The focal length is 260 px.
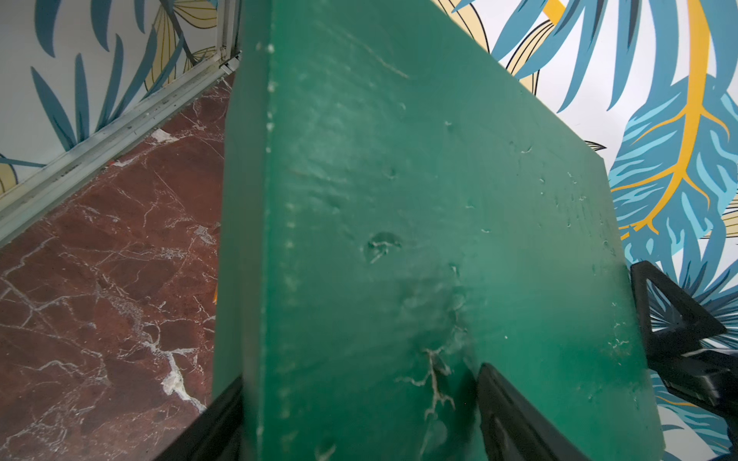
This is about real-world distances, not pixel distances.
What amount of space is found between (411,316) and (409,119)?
0.065 meters

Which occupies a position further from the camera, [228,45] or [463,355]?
[228,45]

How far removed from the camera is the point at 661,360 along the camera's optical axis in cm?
22.7

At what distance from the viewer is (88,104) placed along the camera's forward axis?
35.0cm

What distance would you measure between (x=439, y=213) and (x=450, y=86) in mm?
58

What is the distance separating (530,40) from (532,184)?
0.970ft

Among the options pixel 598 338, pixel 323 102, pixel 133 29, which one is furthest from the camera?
pixel 133 29

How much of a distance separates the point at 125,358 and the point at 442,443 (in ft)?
1.311

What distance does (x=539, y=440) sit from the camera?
0.062 meters

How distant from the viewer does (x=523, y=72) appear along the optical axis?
36.8 centimetres

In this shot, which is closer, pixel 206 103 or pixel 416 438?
pixel 416 438

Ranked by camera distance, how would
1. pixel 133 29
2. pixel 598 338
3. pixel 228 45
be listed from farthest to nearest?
1. pixel 228 45
2. pixel 133 29
3. pixel 598 338

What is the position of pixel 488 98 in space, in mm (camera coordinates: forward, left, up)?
(138, -64, 66)

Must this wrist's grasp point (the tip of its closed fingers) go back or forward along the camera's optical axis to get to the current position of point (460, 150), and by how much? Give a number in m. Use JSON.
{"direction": "forward", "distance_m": 0.020}

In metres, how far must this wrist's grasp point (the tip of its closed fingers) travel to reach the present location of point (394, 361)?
0.025

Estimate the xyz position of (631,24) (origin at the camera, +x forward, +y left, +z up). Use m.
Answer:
(0.295, -0.300, 0.220)

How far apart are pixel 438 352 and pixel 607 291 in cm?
21.8

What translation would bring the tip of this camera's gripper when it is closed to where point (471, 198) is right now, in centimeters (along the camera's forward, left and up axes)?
(2.0, -4.5, 6.3)

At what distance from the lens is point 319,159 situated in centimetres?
7.2

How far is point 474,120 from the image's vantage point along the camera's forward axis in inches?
4.97

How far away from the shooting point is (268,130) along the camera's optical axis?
0.065 metres

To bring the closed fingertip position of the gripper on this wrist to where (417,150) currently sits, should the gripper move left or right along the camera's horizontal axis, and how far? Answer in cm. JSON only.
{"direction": "right", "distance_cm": 1.8}

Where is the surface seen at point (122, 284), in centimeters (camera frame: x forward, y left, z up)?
(32.6, 31.2, -6.5)

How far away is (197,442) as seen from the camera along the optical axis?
2.43 inches

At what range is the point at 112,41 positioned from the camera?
32.4 cm

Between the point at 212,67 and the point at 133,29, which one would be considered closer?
the point at 133,29

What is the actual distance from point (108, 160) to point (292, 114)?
46.0cm
